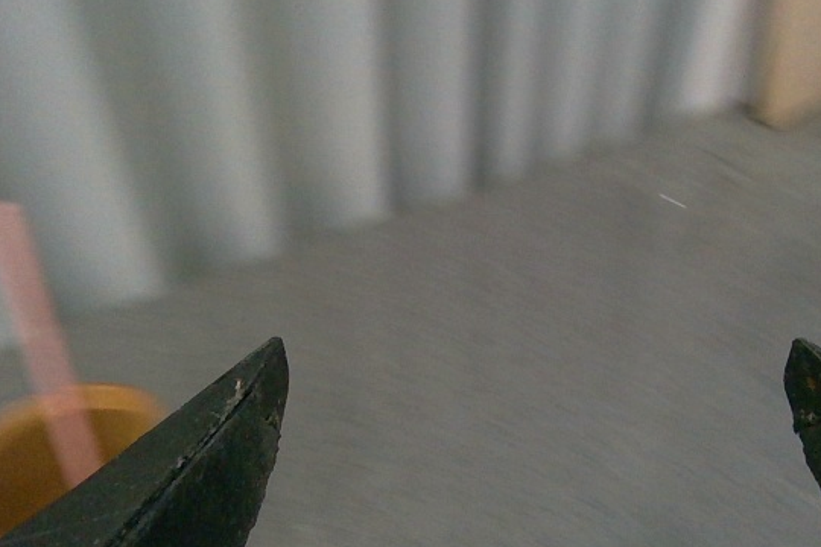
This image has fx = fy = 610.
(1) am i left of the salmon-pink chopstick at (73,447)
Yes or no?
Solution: no
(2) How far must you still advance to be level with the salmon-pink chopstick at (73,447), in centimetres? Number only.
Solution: 12.2
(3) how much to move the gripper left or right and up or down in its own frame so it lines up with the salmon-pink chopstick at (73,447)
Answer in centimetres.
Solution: 20.6 to the left and 17.6 down
